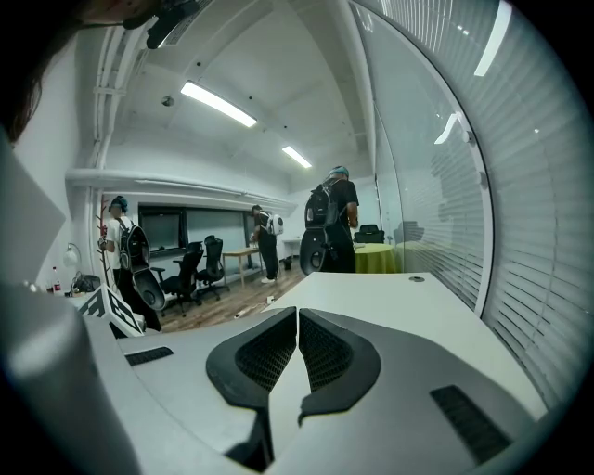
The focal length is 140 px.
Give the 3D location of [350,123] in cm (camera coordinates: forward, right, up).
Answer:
(283.5, 129.7, 285.8)

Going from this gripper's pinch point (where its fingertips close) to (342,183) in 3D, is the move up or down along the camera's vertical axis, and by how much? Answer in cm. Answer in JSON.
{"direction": "up", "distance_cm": 54.6}

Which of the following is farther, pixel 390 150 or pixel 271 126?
pixel 271 126

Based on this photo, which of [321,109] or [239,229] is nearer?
[321,109]

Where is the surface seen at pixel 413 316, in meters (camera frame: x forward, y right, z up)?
(0.275, 0.298, -0.206)

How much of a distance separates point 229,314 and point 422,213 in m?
2.28

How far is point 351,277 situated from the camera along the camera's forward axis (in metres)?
0.65

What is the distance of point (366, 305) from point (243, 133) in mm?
3718

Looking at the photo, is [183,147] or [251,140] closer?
[183,147]

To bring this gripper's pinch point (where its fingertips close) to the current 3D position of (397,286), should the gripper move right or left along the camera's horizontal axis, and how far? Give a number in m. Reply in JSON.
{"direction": "right", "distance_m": 0.393}

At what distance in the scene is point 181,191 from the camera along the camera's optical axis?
197.4cm

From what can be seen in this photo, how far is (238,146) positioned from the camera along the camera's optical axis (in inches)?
119.17

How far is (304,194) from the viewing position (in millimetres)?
5136

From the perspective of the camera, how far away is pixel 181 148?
1996mm

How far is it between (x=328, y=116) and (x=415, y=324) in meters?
3.78

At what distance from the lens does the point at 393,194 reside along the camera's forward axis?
4.630 feet

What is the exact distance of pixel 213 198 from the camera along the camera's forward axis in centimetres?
260.8

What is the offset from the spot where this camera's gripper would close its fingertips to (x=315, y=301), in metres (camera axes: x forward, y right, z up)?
(0.356, 0.064, -0.172)

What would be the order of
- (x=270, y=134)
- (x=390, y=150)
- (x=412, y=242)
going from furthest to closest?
(x=270, y=134), (x=390, y=150), (x=412, y=242)

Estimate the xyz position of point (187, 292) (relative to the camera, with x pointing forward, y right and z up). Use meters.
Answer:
(1.685, -1.640, -0.818)

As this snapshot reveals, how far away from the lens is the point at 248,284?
2.85 meters

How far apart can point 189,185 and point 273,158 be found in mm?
2817

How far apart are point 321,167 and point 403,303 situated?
5215mm

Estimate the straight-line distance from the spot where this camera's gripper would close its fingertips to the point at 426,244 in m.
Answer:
0.86

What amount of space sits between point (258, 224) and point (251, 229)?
1447mm

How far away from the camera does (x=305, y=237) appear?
1.34 meters

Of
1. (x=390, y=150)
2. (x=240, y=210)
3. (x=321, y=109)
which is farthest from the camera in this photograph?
(x=240, y=210)
